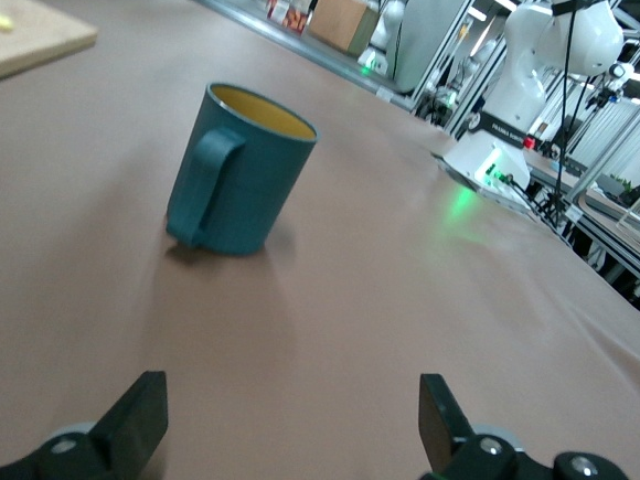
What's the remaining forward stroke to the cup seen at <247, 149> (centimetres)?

9.4cm more.

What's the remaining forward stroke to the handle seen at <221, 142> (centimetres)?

8.1cm more.

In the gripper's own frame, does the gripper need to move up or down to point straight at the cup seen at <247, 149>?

It's up.

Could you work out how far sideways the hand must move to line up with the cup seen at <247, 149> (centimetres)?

Roughly 3.3cm left for the cup seen at <247, 149>.

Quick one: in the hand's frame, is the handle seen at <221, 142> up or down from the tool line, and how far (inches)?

Go 3.9in up.

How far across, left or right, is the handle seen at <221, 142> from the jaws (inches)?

For the handle seen at <221, 142>: 1.8in left.

